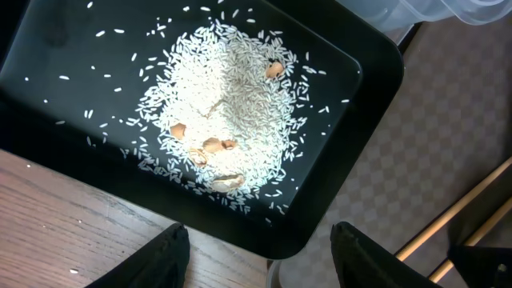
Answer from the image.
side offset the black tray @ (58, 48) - Left by 14.6 cm.
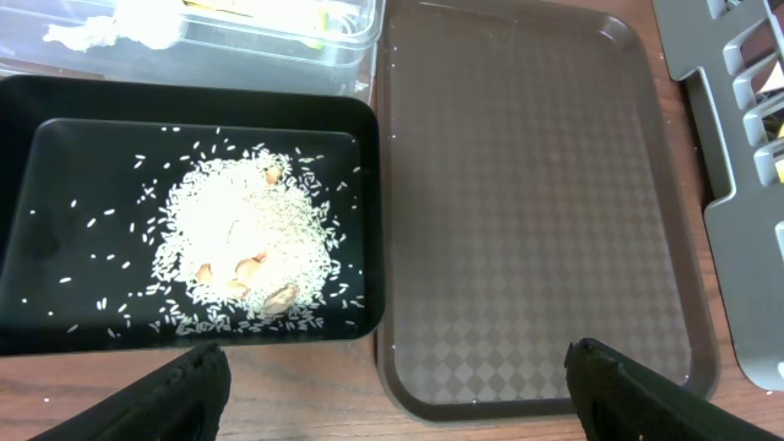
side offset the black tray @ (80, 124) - Left by 24.6 cm.
